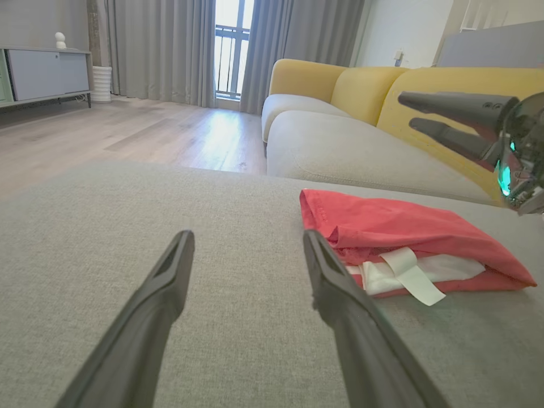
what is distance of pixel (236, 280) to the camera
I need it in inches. 9.3 inches
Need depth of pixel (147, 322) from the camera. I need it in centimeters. 6.4 centimeters
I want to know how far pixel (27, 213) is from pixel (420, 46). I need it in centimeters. 232.8 centimeters
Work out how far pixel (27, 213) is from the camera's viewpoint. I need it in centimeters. 28.3 centimeters
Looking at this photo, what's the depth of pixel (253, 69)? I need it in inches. 136.6 inches
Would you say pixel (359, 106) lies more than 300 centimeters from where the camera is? No
